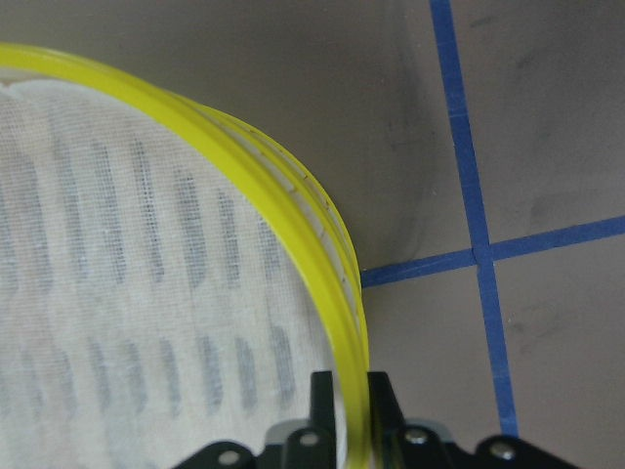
Prompt: Please tell me the depth of the spot at pixel (x=17, y=225) as seen from the camera. Answer in m.
Response: 0.168 m.

Prompt: Which is at a greater distance from the camera, the spot at pixel (x=214, y=330) or the spot at pixel (x=597, y=262)?
Response: The spot at pixel (x=597, y=262).

Prompt: depth from camera for the spot at pixel (x=277, y=368)
Answer in m.
Response: 0.172 m.

Prompt: The spot at pixel (x=270, y=438) or the spot at pixel (x=475, y=243), which one's closer?
Response: The spot at pixel (x=270, y=438).

